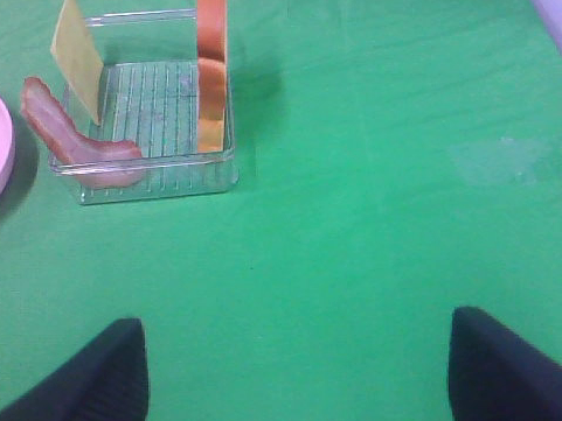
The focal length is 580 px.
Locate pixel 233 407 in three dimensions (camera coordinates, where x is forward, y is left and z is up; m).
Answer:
(0.355, 0.029, -0.119)

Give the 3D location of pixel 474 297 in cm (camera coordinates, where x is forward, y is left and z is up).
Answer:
(39.6, -13.1, -5.9)

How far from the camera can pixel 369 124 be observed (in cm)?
50.2

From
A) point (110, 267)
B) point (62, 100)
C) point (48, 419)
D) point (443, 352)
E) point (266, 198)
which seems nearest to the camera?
point (48, 419)

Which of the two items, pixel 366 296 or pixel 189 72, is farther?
pixel 189 72

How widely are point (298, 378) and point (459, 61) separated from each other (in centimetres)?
34.6

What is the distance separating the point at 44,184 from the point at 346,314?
0.259m

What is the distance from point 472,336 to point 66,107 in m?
0.442

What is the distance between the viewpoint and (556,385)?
86mm

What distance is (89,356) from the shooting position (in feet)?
0.323

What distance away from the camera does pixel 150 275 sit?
414 mm

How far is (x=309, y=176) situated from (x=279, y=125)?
0.064 meters

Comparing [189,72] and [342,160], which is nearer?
[342,160]

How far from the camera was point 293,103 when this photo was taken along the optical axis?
52.0cm

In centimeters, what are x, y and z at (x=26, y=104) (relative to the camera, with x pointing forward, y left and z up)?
(40.3, 17.3, 7.3)

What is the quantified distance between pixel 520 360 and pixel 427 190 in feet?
1.216

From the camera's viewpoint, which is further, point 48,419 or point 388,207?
point 388,207

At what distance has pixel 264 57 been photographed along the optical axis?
56.0 centimetres

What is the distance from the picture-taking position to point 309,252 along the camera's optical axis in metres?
0.422

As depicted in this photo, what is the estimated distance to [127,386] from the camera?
106 mm

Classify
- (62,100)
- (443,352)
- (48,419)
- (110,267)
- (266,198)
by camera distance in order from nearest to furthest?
1. (48,419)
2. (443,352)
3. (110,267)
4. (266,198)
5. (62,100)

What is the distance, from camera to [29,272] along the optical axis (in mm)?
418

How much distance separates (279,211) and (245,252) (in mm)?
44
